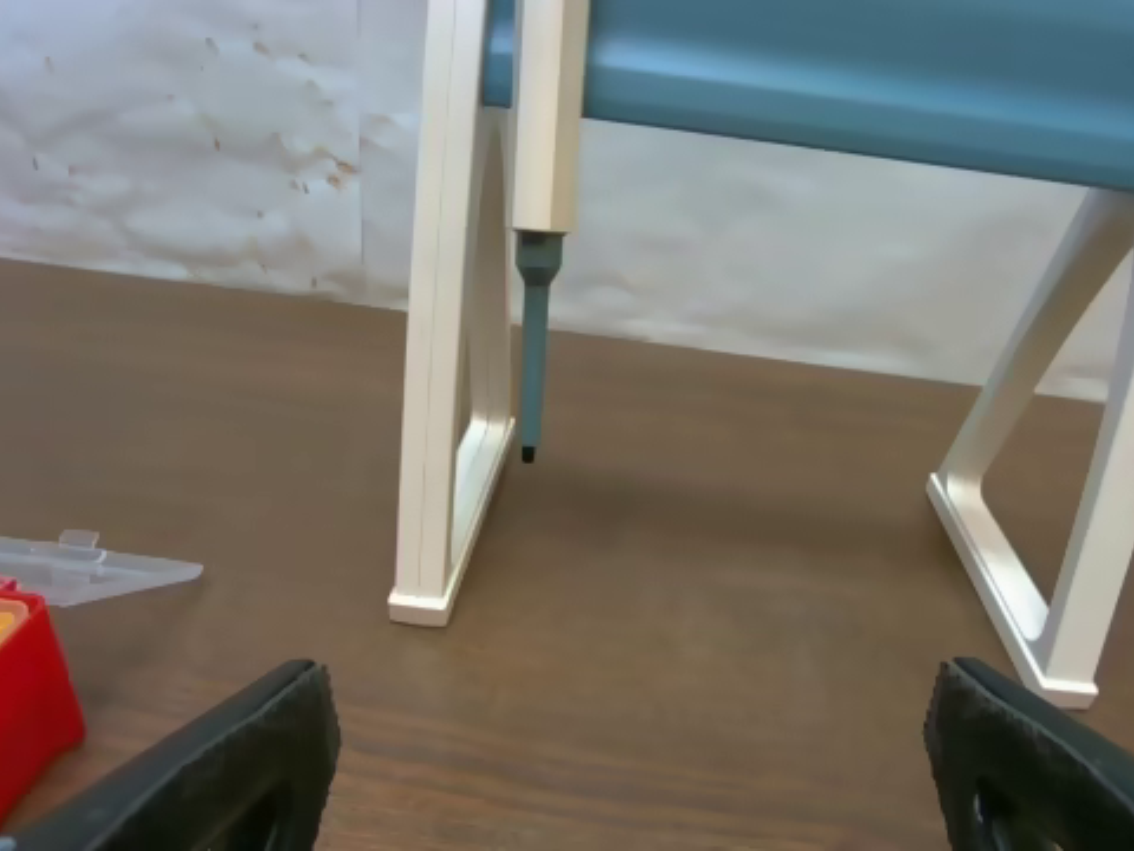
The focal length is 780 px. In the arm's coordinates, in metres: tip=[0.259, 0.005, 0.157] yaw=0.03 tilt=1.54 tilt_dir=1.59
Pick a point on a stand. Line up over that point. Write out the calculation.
Stand: at (450, 355)
Where the gripper would land: below the image
Offset right in the image ~ -0.069 m
Offset up in the image ~ 0.212 m
Image right, in the arm's axes = (cos(yaw), sin(yaw)) = (cos(0.03), sin(0.03)) = (1.000, 0.030)
Image up, in the arm's axes = (-sin(yaw), cos(yaw)) = (-0.030, 1.000)
Move = offset right * image right + offset up * image up = -0.069 * (1.000, 0.030) + 0.212 * (-0.030, 1.000) = (-0.075, 0.210) m
New position = tip + move = (0.259, 0.005) + (-0.075, 0.210) = (0.184, 0.215) m
Distance to move = sqrt((-0.075)**2 + 0.210**2) = 0.223 m
Lined up before moving (within 0.02 m)? 0.223 >= 0.02, so no
